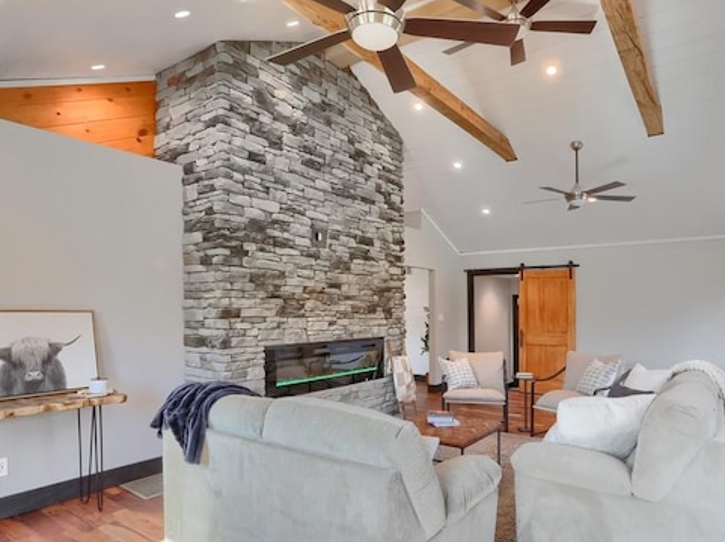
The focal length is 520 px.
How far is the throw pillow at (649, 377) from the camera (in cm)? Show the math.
Edge pixels: (620, 383), (671, 370)
Physical size ≈ 40.3 cm
Size in the image = √((671 − 620)² + (383 − 370)²) = 53 px
Depth = focal length × physical size / size in the image = 520 × 40.3 / 53 = 395.4 cm
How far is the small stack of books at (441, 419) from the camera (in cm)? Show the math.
Edge pixels: (426, 420), (458, 420)
Physical size ≈ 25.4 cm
Size in the image = 458 − 426 = 32 px
Depth = focal length × physical size / size in the image = 520 × 25.4 / 32 = 412.8 cm
